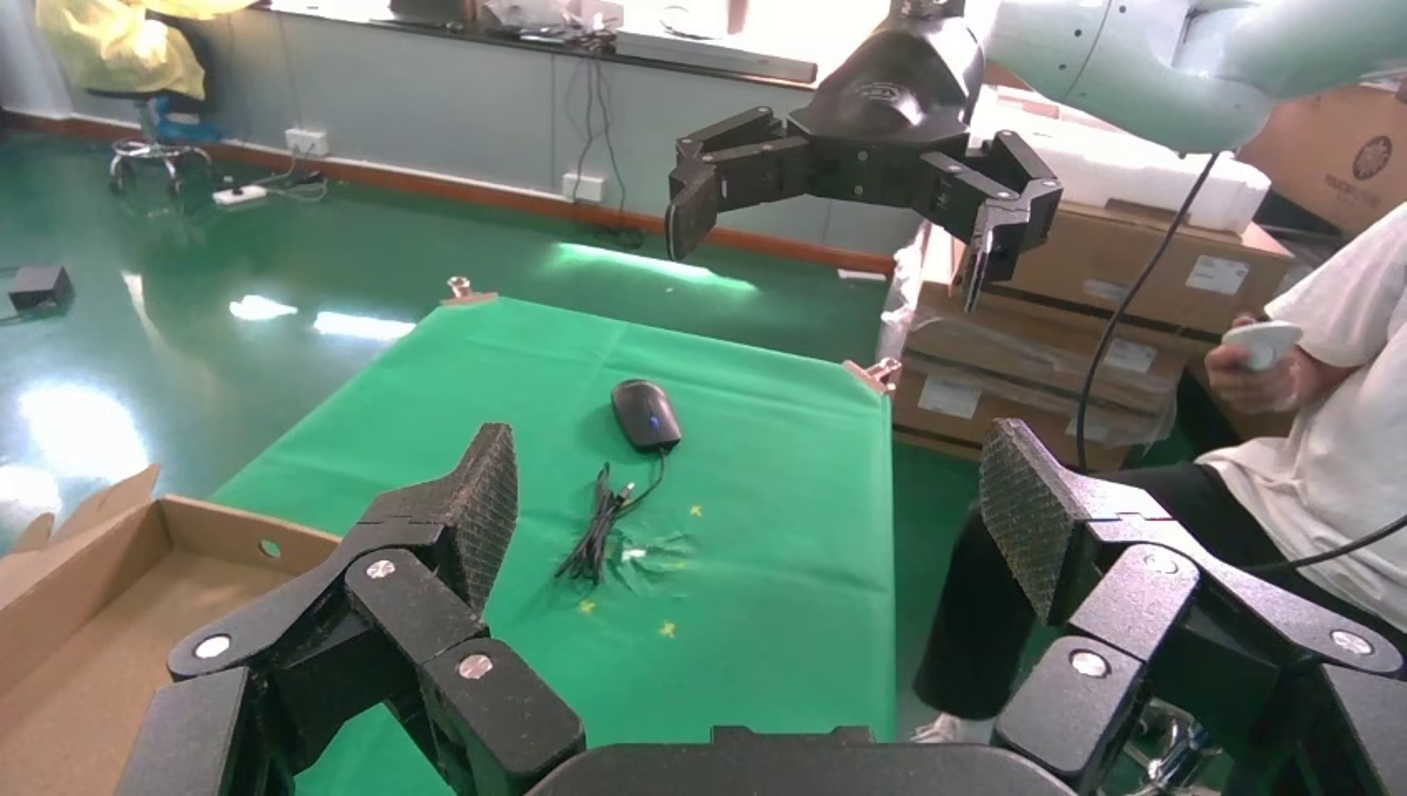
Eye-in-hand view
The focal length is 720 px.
Input: Looking at this photo, what's the depth of the mouse? Use a full sentence.
Output: The mouse is at a depth of 29.7 inches.
Input: I'd like to know the width of the mouse. Use a full sentence.
Output: The breadth of the mouse is about 2.3 inches.
